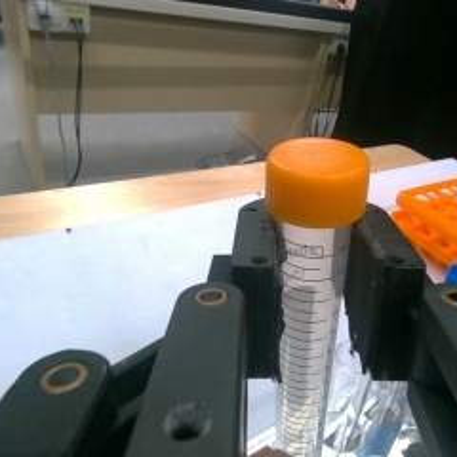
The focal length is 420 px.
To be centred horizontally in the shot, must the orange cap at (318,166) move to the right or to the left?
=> Left.
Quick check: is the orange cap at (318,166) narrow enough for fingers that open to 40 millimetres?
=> Yes.
